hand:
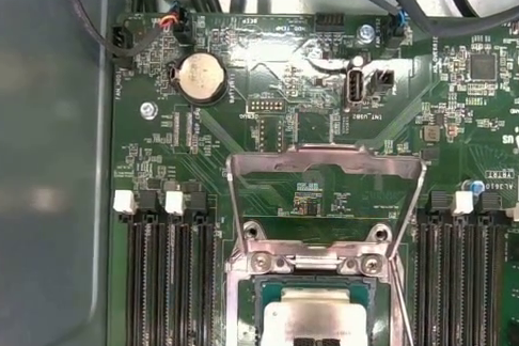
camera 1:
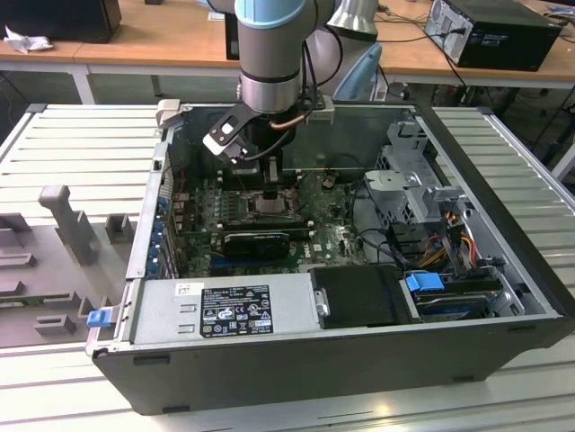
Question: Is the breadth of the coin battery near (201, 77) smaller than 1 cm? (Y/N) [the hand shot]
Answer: N

